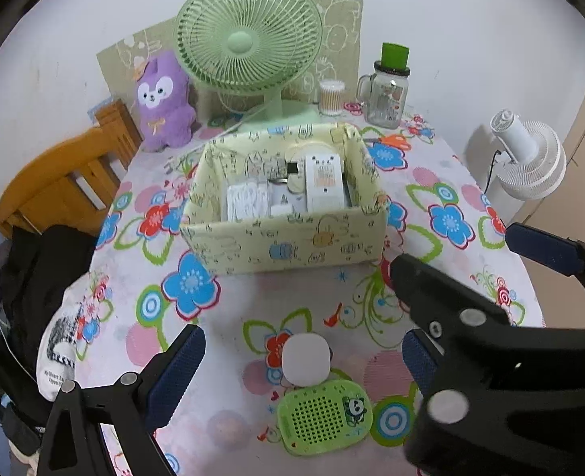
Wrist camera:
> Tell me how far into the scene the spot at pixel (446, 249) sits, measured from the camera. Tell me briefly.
It's roughly 29.0 cm from the lens.
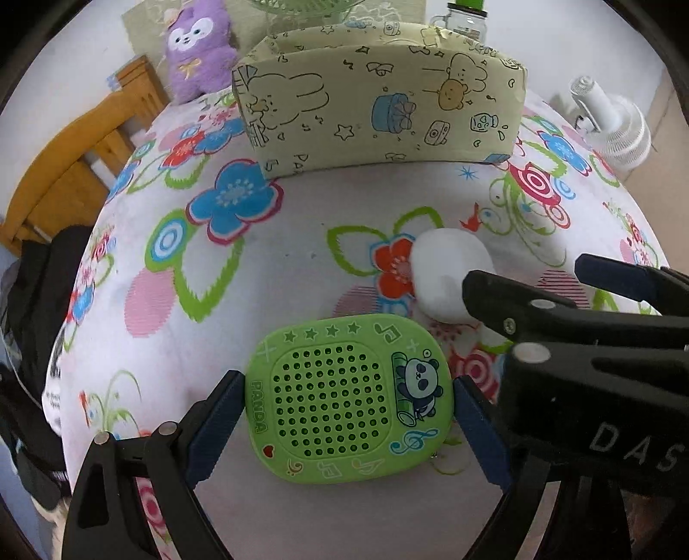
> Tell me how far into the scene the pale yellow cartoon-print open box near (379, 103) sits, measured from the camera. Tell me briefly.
It's roughly 13.0 cm from the lens.
